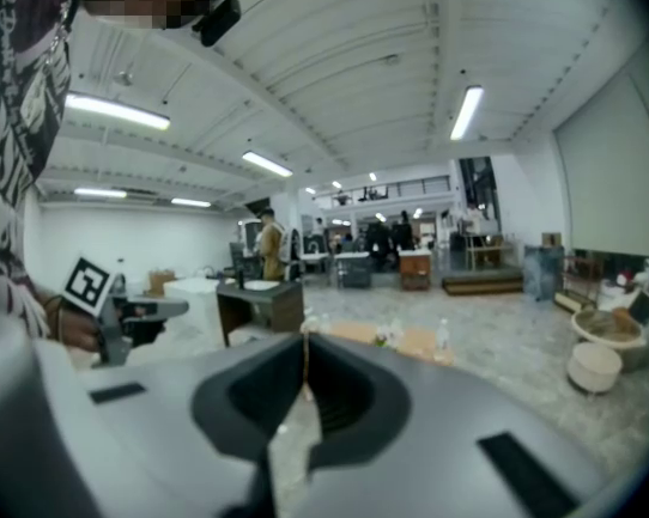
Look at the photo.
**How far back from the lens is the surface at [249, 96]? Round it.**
1.3 m

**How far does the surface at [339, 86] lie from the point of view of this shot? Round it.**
1.6 m

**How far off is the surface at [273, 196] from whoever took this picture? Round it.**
5.2 m

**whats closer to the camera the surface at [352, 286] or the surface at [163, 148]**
the surface at [163, 148]

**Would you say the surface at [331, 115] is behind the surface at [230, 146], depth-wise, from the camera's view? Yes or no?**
no

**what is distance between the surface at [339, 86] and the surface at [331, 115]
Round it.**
0.6 m

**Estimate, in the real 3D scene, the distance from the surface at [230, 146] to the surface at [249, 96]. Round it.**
1.5 m

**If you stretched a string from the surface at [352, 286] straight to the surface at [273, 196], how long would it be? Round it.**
3.5 m

